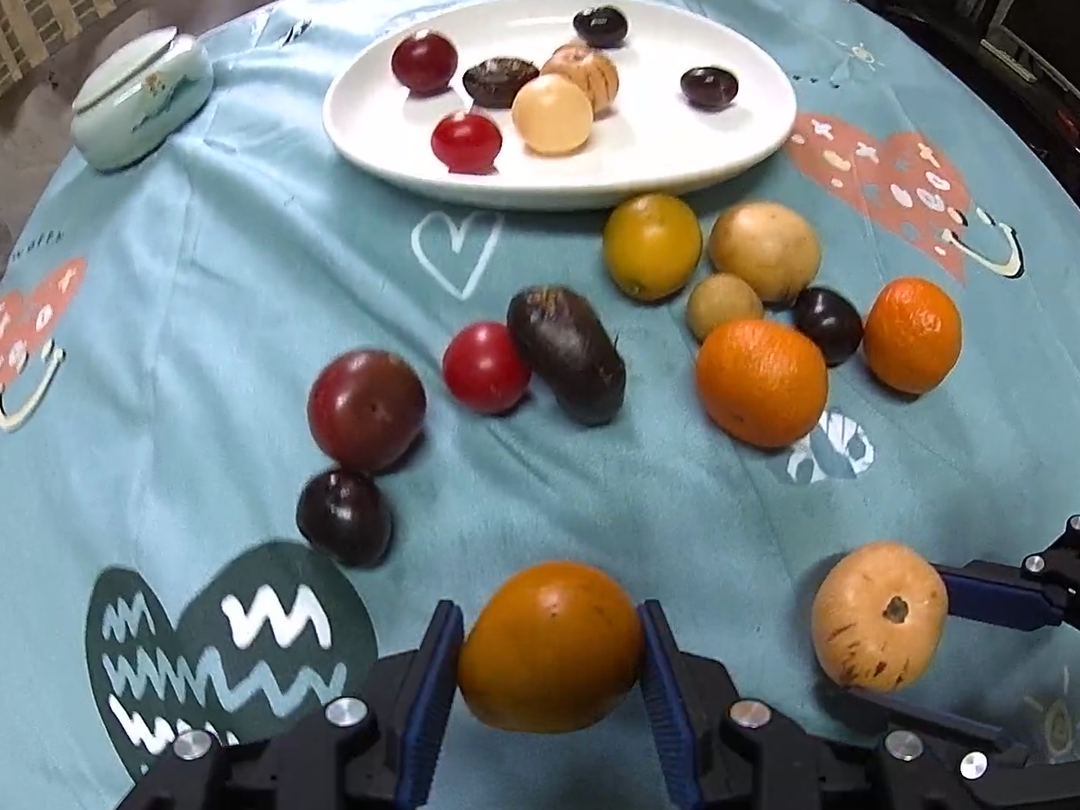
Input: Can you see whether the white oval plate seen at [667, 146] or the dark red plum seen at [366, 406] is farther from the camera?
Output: The white oval plate
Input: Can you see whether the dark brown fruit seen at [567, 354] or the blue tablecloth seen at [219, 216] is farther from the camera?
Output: The blue tablecloth
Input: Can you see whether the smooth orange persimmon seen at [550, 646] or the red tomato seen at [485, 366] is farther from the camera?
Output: The red tomato
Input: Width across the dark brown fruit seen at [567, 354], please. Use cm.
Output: Roughly 2.5 cm
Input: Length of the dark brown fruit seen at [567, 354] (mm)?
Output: Roughly 49 mm
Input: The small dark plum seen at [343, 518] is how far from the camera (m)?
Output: Roughly 0.149 m
